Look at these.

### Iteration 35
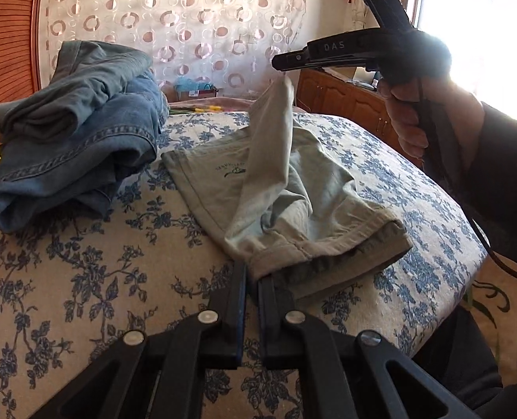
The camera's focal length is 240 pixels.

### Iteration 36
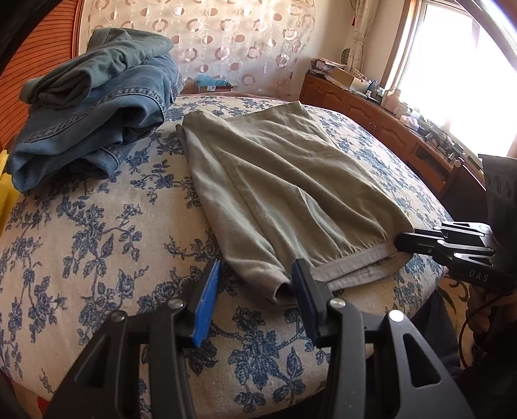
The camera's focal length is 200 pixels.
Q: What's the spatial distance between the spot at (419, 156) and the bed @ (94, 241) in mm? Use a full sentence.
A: From the spot at (419, 156) to the bed @ (94, 241) it is 1576 millimetres.
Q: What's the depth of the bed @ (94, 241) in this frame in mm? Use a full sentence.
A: From the viewpoint of this photo, the bed @ (94, 241) is 117 millimetres away.
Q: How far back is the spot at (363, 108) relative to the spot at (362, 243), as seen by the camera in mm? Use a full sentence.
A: Subtracting the depth of the spot at (362, 243) from that of the spot at (363, 108) gives 1199 millimetres.
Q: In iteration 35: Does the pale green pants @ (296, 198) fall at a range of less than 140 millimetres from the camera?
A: no
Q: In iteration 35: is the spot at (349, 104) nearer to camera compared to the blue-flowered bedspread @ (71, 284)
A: no
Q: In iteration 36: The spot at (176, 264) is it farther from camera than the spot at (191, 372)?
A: yes
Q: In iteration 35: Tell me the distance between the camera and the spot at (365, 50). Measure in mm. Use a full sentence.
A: The spot at (365, 50) sits 138 millimetres from the camera.
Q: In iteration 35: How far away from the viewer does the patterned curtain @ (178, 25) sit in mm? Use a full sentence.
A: The patterned curtain @ (178, 25) has a depth from the camera of 1459 millimetres.
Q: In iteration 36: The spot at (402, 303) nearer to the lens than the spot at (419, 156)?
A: yes
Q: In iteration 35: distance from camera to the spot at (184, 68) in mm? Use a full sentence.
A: The spot at (184, 68) is at a depth of 1743 millimetres.
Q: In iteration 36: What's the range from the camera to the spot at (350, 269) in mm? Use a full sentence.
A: The camera is separated from the spot at (350, 269) by 140 millimetres.
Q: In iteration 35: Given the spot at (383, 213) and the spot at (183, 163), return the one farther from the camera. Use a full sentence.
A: Comparing how far the spot at (383, 213) and the spot at (183, 163) are from the camera, the farther is the spot at (183, 163).
